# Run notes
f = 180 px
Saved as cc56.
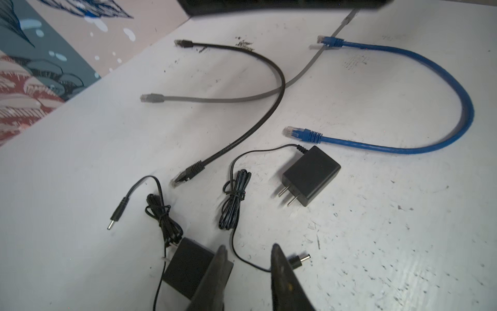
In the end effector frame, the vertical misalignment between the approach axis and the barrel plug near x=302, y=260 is sixty-five millimetres down.
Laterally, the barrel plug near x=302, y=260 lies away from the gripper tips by fifty-one millimetres right.
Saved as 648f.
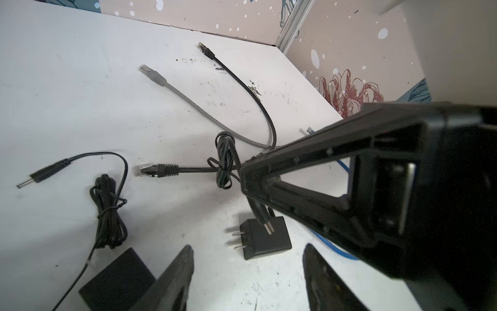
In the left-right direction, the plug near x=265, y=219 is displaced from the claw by twelve millimetres right.
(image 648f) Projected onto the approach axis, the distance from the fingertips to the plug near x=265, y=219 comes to sixteen millimetres.
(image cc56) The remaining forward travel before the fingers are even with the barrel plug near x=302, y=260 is thirty-eight millimetres.
